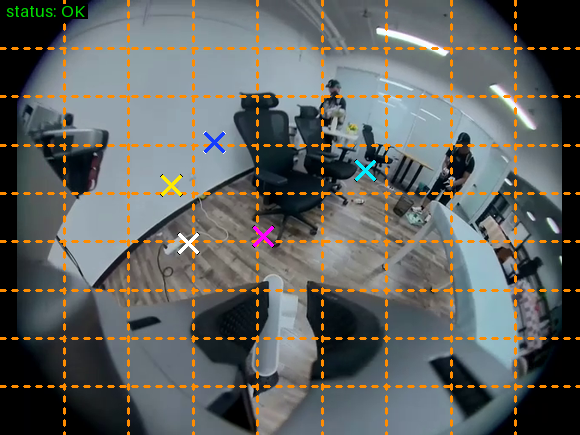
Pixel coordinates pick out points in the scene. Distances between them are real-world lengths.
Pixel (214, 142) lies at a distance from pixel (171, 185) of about 69.9 cm.
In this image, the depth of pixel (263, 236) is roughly 118.6 cm.
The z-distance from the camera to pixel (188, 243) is 104.5 cm.
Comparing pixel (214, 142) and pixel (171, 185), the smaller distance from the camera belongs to pixel (171, 185).
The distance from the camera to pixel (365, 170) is 257.5 cm.
